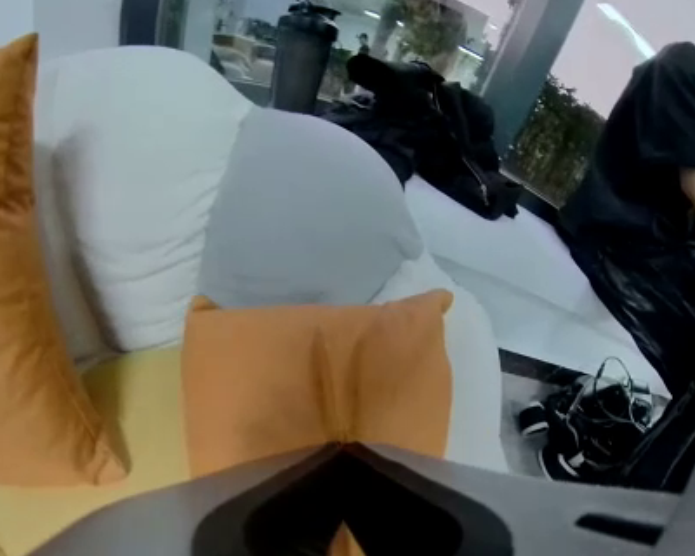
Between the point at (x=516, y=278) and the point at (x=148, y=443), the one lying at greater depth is the point at (x=516, y=278).
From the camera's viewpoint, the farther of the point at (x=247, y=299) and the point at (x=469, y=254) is the point at (x=469, y=254).
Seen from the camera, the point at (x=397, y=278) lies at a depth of 12.5 inches.
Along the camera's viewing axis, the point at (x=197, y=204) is 10.3 inches out.
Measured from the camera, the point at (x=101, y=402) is 7.9 inches away.
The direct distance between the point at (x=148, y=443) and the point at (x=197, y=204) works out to 10.0 inches.
